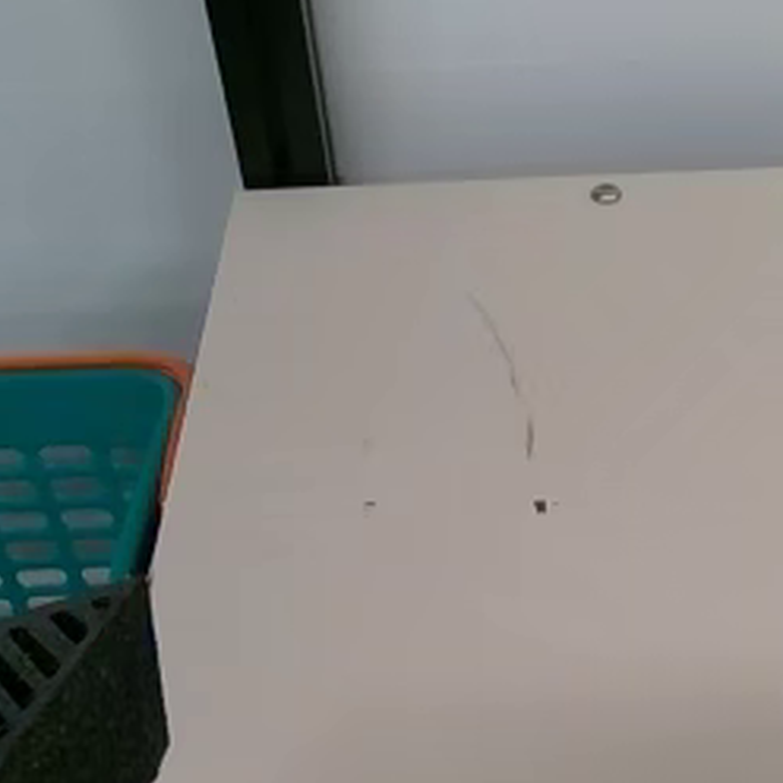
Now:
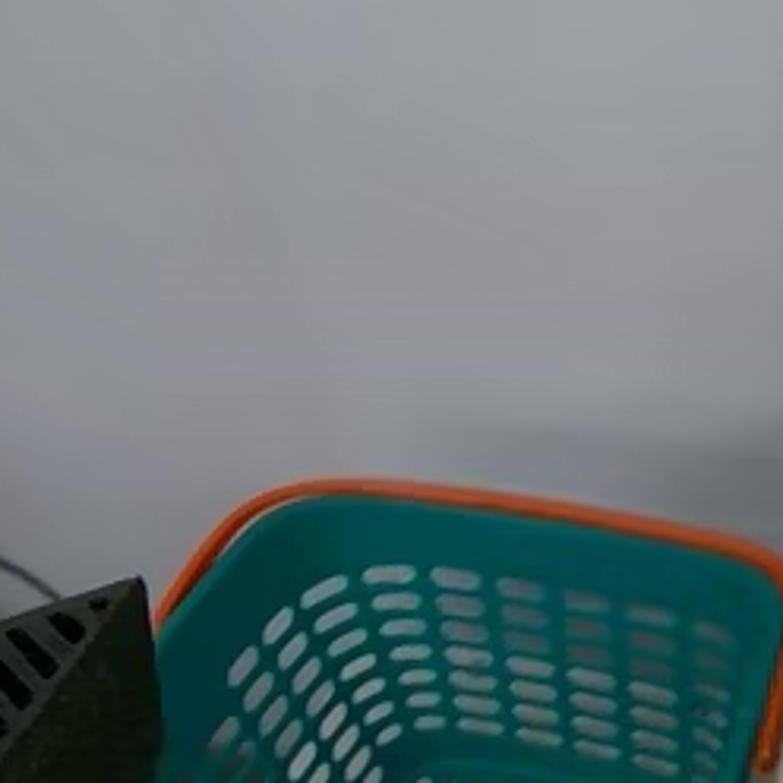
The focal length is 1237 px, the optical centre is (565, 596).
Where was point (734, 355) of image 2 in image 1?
[103, 198]
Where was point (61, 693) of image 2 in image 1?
on the gripper
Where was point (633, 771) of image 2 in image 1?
hidden
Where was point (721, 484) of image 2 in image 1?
[135, 346]
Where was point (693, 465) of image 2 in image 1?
[101, 331]
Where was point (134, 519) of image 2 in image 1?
out of view
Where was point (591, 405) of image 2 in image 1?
out of view
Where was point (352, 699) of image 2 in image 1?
out of view
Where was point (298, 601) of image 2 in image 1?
out of view
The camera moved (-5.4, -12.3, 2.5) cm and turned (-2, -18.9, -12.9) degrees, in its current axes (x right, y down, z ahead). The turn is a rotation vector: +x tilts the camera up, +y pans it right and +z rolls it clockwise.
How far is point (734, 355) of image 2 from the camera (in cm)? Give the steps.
In image 1: (103, 198)
Lens distortion: small
Corrected for the turn = (103, 198) rotated by (2, 18.9, 12.9) degrees = (624, 127)
Parallax in y = 127 - 355 = -228 px
Pixels from centre = 127 - 596 = -469 px
Depth = (focal length * move down - pixels from centre * move ahead) / parallax = (1237 * (-12.3) - (-469) * 2.5) / (-228) = (-15215.1 - (-1172.5)) / (-228) = -14042.6 / (-228) = 61.6 cm
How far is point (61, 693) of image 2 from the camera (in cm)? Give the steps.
In image 1: it moves with the camera, so can't triangulate
Estimated depth ≈ 11.1 cm
